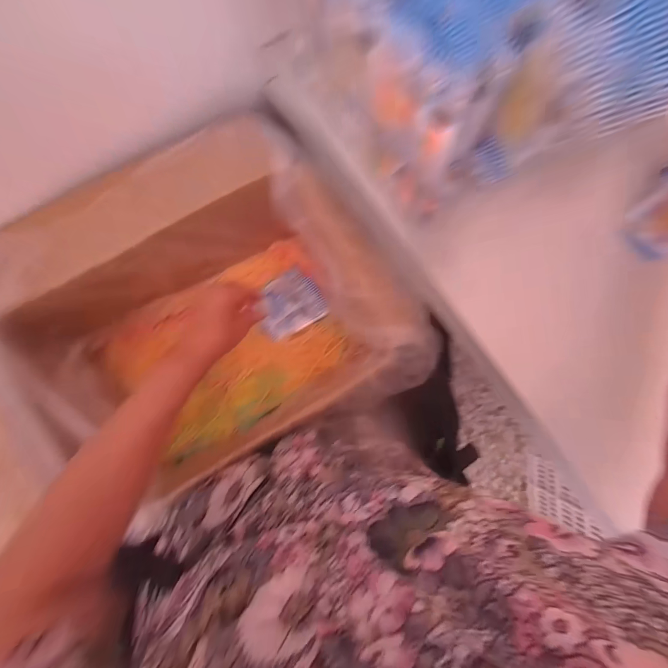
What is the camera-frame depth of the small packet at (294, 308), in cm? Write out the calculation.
Opposite edges: (260, 324), (321, 292)
True size parallel to the image plane ≈ 11.7 cm
Size in pixels = √((321 - 260)² + (324 - 292)²) = 69 px
Focal length ≈ 300 px
Depth = focal length × true size / size in pixels = 300 × 11.7 / 69 = 50.9 cm
